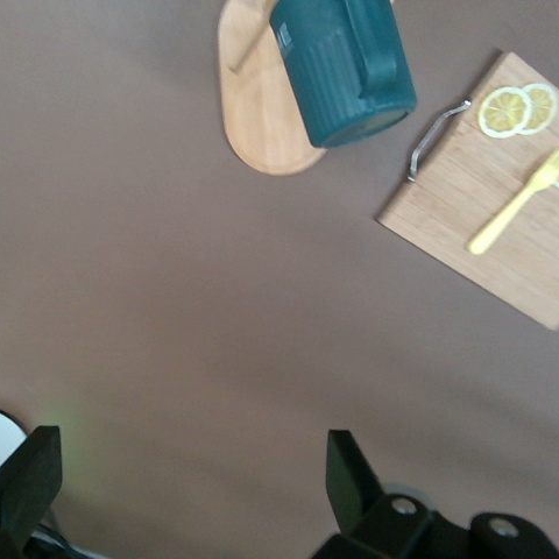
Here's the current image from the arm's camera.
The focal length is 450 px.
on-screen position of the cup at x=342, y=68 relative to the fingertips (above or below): above
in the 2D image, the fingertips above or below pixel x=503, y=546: above
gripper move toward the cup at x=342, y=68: 8.6cm right / 18.8cm up / 13.7cm forward
